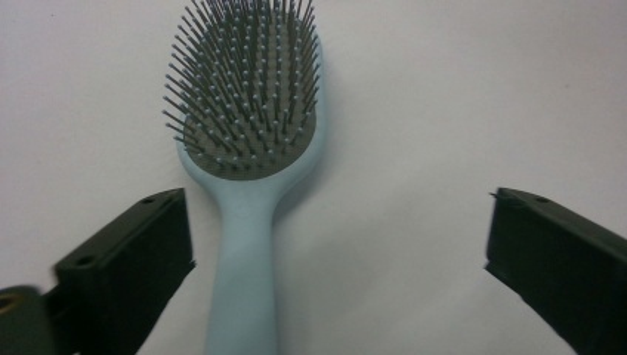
[request] is the camera less than 280 millimetres away from the brush handle @ [244, 283]
[reply] Yes
[request] Which is the far one, the spot at [337, 178] or the spot at [219, 129]?
[reply] spot at [337, 178]
[request] How far is the spot at [380, 222] from me, looking through this camera (mm)? Just the number.
[reply] 146
[request] If I'm looking through this camera, how far away is the spot at [124, 172] (mm)? Just the number.
[reply] 164
[request] Camera distance of the spot at [173, 167] (mm)? Just the number.
[reply] 163
[request] The spot at [448, 129]: more than 130 millimetres from the lens or not?
[reply] Yes
[request] From where this photo was taken, how far away is the spot at [108, 169] (mm)? Just the number.
[reply] 165
